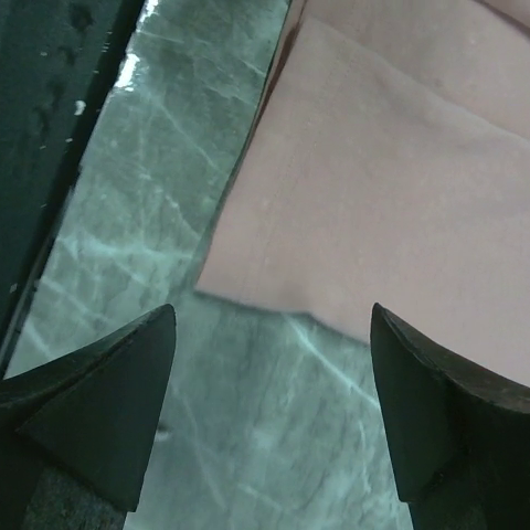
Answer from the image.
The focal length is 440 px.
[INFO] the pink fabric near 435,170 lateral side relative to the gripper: right
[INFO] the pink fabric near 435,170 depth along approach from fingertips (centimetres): 9.0
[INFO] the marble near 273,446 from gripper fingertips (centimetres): 10.5
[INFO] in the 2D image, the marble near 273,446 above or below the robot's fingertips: below
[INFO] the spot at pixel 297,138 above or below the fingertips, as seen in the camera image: above
